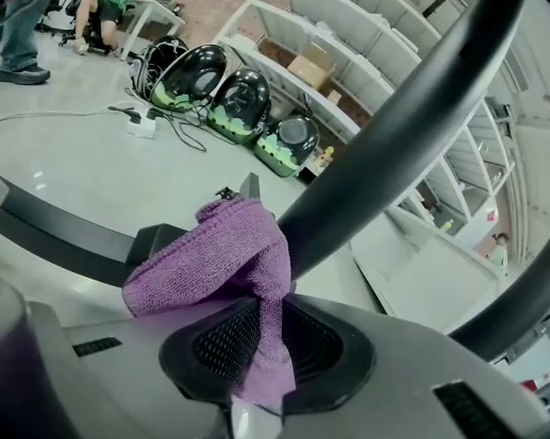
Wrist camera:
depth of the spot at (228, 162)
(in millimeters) Roughly 657mm.
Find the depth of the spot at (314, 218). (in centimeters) I'd say 9.7cm.
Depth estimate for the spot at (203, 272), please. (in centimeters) I'd estimate 8.4cm.
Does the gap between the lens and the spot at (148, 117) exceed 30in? no
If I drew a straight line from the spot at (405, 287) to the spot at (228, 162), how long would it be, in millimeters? 870mm or so.
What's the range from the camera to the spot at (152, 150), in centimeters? Looks like 37.3cm.
